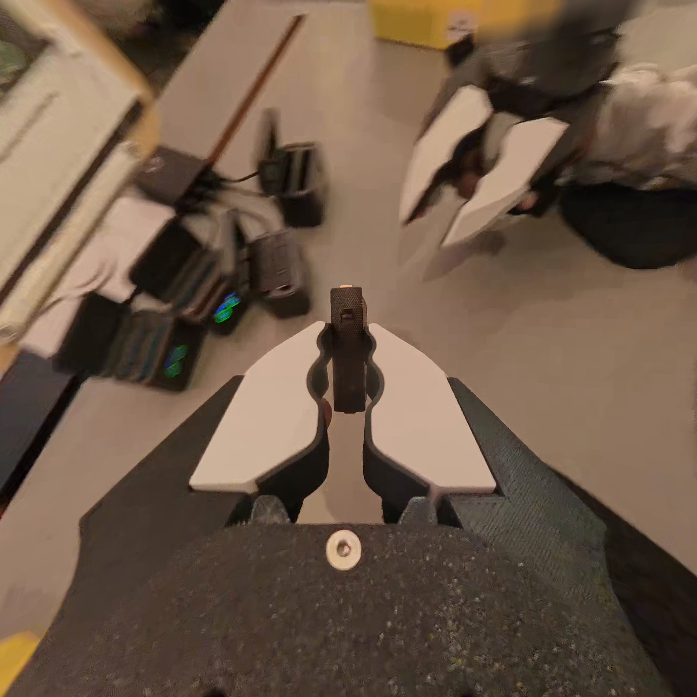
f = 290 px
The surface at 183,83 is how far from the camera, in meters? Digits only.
0.479
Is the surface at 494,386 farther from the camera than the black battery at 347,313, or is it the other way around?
surface at 494,386
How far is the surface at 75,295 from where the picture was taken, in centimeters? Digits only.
36.6
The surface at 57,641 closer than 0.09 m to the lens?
yes
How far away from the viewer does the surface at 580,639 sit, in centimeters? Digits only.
4.1
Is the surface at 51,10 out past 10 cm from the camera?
yes
